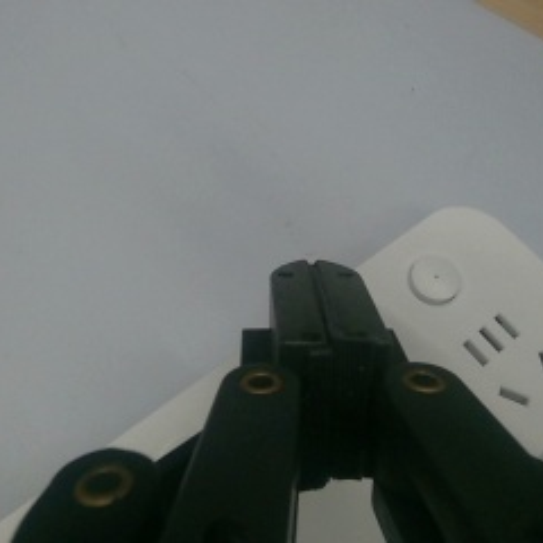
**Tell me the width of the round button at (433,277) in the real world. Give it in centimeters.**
1.4

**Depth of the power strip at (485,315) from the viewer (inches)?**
5.4

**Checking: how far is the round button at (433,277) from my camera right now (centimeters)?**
14.0

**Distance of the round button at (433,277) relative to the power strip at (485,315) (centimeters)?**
1.7

